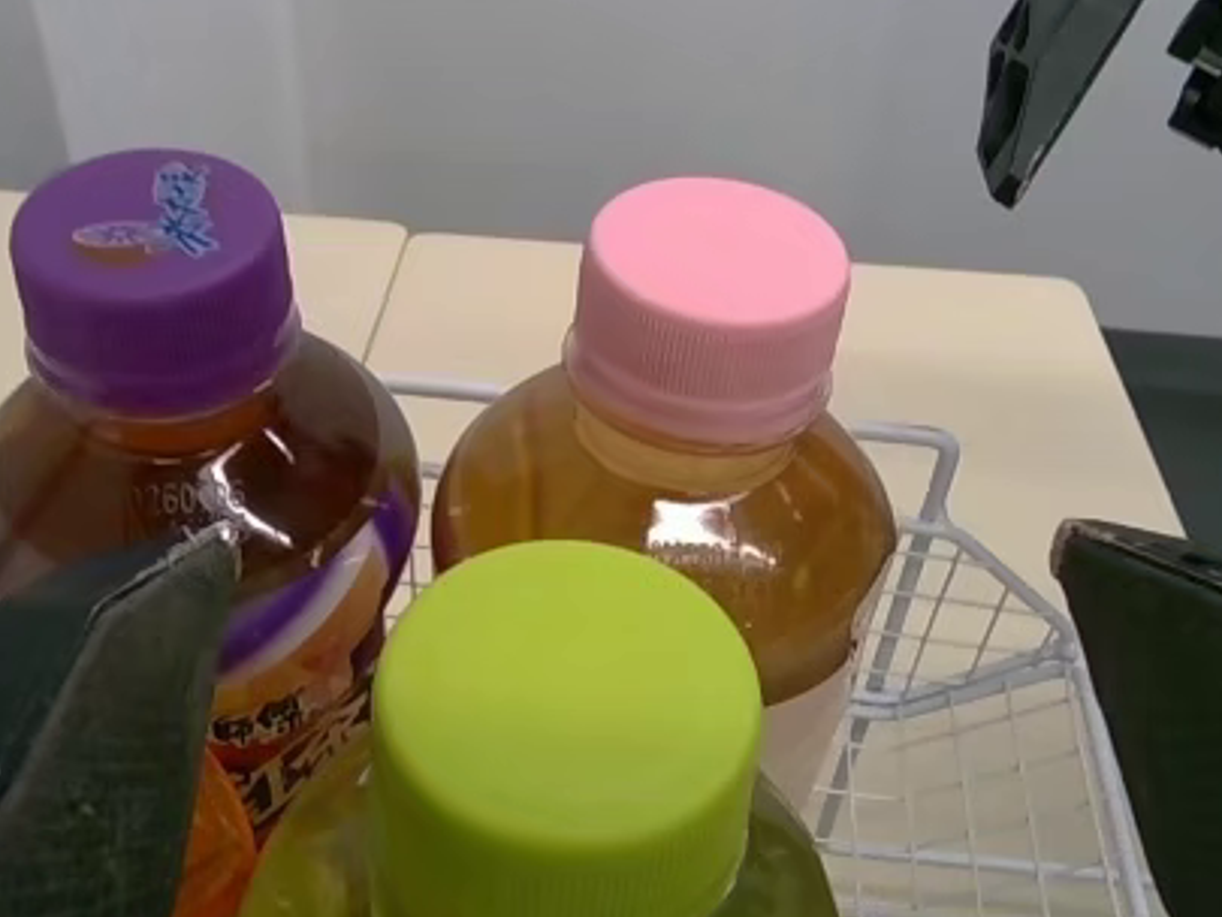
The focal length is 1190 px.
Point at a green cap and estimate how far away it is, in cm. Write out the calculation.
Pixel: (562, 749)
Opposite edges: (372, 764), (758, 764)
Apparent size = 758 − 372 = 386 px
Actual size ≈ 2.6 cm
Depth = focal length × actual size / apparent size = 1190 × 2.6 / 386 = 8.0 cm
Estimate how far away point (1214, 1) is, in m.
0.187
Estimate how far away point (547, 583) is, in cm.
8.9
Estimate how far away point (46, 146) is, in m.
0.814
